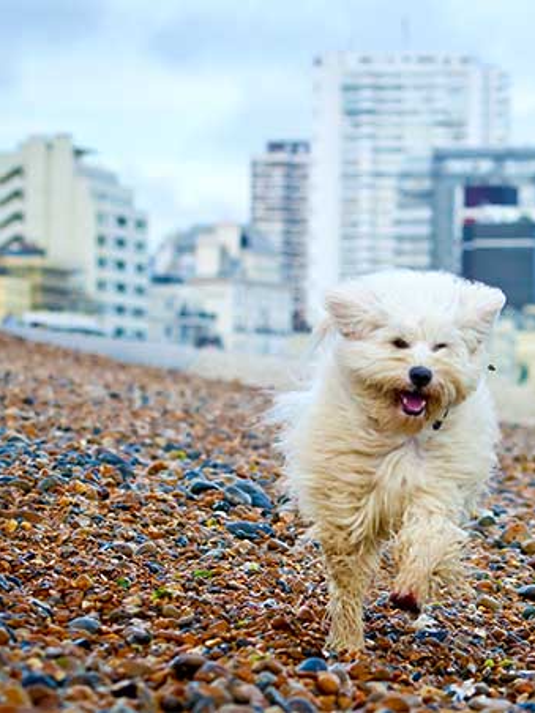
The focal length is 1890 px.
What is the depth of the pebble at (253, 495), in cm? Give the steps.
Edge pixels: (240, 478), (268, 509)
Actual span: about 21.9 cm
Span in pixels = sqrt((268 - 240)^2 + (509 - 478)^2) = 42 px
Distance from the camera = focal length * actual span / span in pixels = 1890 * 21.9 / 42 = 985.5 cm
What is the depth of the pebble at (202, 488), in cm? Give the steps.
Edge pixels: (188, 491), (218, 485)
Actual span: about 15.8 cm
Span in pixels = sqrt((218 - 188)^2 + (491 - 485)^2) = 31 px
Distance from the camera = focal length * actual span / span in pixels = 1890 * 15.8 / 31 = 963.3 cm
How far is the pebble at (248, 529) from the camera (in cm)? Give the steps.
Edge pixels: (226, 529), (272, 531)
Actual span: about 21.9 cm
Span in pixels = sqrt((272 - 226)^2 + (531 - 529)^2) = 46 px
Distance from the camera = focal length * actual span / span in pixels = 1890 * 21.9 / 46 = 899.8 cm
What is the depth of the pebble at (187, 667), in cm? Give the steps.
Edge pixels: (170, 663), (204, 663)
Actual span: about 10.5 cm
Span in pixels = 204 - 170 = 34 px
Distance from the camera = focal length * actual span / span in pixels = 1890 * 10.5 / 34 = 583.7 cm
